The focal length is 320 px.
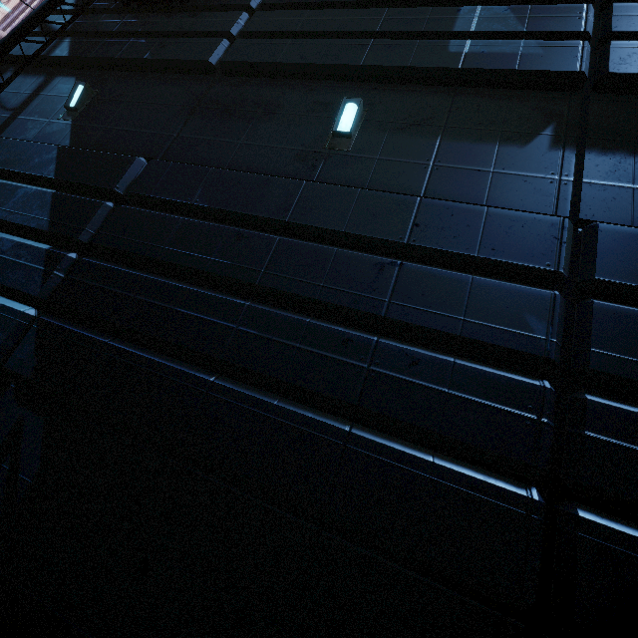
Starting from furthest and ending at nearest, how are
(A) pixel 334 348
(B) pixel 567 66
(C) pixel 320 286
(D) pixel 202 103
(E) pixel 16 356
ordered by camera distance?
(D) pixel 202 103
(B) pixel 567 66
(E) pixel 16 356
(C) pixel 320 286
(A) pixel 334 348

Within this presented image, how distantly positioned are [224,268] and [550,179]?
13.5ft

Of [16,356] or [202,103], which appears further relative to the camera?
[202,103]

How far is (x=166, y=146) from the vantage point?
5445mm

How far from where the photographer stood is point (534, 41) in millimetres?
4629

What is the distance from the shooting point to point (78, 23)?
24.7 ft

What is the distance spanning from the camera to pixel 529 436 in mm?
2672

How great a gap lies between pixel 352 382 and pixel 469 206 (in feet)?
8.01

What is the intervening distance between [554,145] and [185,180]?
16.4 ft

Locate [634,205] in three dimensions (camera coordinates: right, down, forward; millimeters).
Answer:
(3537, -1268, 3576)

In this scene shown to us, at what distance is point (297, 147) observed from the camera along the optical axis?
4.88 m

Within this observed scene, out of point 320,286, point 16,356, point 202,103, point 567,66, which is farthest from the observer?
point 202,103

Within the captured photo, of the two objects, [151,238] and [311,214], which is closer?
[311,214]

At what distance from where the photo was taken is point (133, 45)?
21.8 ft

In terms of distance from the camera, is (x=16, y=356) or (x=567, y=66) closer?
(x=16, y=356)

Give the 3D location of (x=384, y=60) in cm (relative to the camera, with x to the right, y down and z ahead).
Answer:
(103, -408, 504)

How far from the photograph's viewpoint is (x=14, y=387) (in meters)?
3.98

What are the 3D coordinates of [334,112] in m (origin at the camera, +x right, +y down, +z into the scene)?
(0.25, -3.28, 5.06)

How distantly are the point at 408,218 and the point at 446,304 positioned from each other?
3.85ft

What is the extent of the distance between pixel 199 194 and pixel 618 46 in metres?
6.05

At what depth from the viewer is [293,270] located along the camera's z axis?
3729 mm

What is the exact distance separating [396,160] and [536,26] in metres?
3.08

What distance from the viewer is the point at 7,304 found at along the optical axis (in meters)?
4.29
